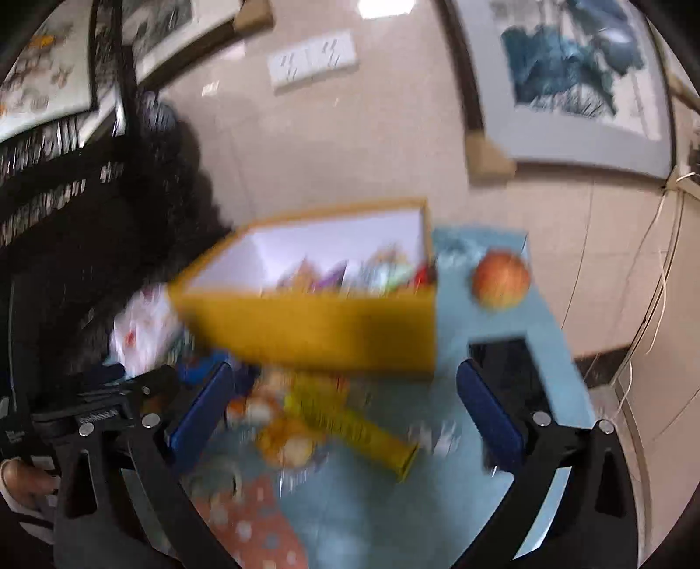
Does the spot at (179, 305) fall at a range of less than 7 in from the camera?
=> No.
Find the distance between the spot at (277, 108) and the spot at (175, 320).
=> Approx. 17.7 in.
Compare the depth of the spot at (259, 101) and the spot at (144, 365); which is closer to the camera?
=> The spot at (144, 365).
